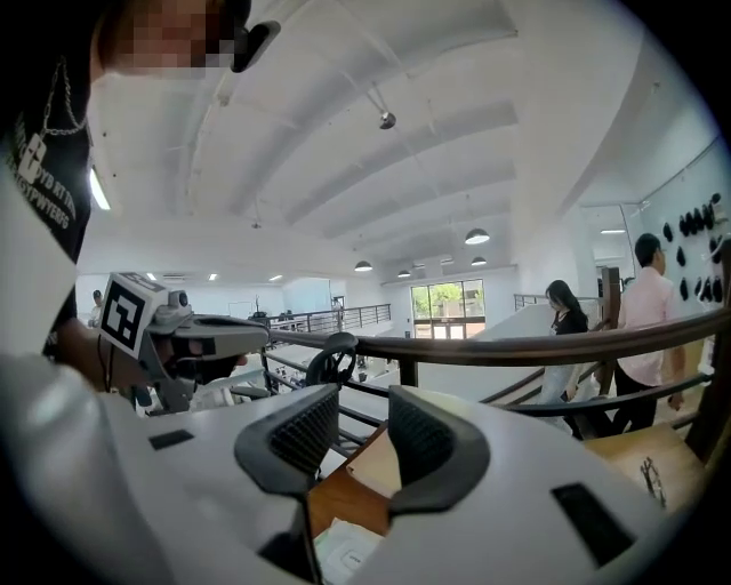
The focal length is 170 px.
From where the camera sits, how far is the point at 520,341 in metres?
0.381

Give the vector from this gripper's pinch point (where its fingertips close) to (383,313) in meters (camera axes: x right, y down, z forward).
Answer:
(0.645, 0.535, 6.150)

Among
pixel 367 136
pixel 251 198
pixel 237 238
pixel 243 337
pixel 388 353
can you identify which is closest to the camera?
pixel 243 337

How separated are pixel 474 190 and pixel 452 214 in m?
1.092

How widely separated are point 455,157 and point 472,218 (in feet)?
7.605

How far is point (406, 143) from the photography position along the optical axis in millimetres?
2217

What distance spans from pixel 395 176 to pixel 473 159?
1579 millimetres

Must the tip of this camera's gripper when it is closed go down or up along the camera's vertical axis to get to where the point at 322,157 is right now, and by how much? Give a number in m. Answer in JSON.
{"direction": "up", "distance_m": 2.459}

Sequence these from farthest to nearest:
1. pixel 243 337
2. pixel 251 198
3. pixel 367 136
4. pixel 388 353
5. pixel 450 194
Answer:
1. pixel 450 194
2. pixel 251 198
3. pixel 367 136
4. pixel 388 353
5. pixel 243 337

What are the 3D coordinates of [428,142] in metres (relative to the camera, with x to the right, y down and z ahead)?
(1.035, -2.547, 2.174)

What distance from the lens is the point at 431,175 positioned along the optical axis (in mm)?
3035

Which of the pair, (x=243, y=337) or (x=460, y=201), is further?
(x=460, y=201)

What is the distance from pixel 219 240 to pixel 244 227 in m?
0.833

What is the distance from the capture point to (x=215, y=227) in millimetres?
3373

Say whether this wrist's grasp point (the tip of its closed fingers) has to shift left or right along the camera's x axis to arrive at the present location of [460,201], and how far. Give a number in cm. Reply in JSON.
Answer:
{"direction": "right", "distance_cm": 244.7}

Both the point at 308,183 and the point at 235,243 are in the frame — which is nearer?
the point at 308,183

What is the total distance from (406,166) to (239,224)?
4.194 m

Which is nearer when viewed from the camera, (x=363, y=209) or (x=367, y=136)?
(x=367, y=136)

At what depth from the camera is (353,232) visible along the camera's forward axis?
507.9cm

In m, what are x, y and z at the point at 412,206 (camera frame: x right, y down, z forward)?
(1.179, -2.286, 3.947)

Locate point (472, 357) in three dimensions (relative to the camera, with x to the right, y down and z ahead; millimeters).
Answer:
(310, 173, 443)

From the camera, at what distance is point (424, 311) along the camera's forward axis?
6.140 m

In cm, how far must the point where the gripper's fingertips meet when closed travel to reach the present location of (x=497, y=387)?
201.5

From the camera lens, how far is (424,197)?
3.711 m

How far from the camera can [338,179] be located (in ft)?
10.244

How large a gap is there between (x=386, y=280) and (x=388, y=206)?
2.757 meters

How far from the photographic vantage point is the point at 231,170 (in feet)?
6.925
